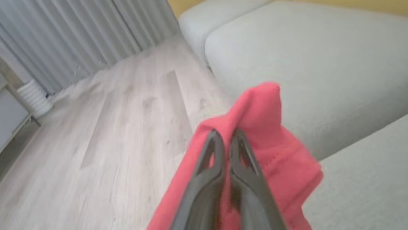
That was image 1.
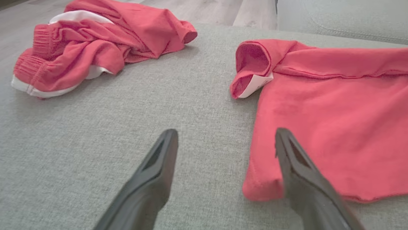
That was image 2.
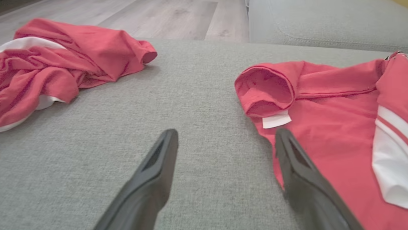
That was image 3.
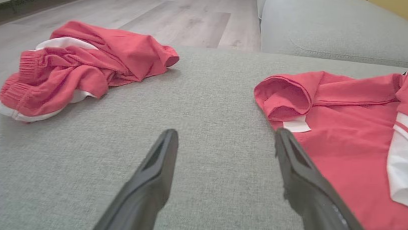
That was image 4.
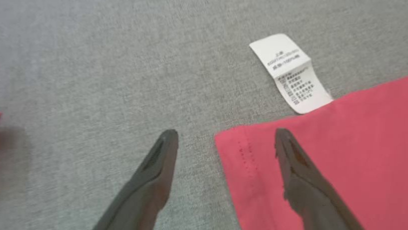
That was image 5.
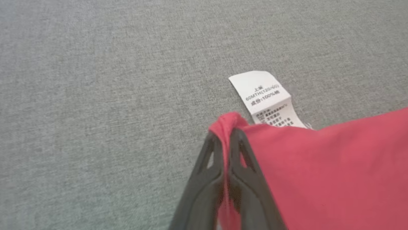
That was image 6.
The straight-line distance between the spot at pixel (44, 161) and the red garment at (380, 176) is 0.17 meters.
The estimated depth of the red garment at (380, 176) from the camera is 0.12 meters.
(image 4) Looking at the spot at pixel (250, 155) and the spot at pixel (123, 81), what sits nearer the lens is the spot at pixel (250, 155).
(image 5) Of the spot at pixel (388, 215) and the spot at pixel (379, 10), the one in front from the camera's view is the spot at pixel (388, 215).
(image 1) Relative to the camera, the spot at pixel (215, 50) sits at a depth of 1.24 meters.
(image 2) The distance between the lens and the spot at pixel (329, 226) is 0.06 meters.
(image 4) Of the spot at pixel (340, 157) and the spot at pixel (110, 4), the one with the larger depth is the spot at pixel (110, 4).
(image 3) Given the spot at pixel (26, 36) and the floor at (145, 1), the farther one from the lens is the floor at (145, 1).
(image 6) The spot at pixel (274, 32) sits 0.18 meters from the camera.
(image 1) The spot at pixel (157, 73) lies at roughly 2.37 meters from the camera.
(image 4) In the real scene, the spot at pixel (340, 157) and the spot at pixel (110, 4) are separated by 2.60 meters, point to point.
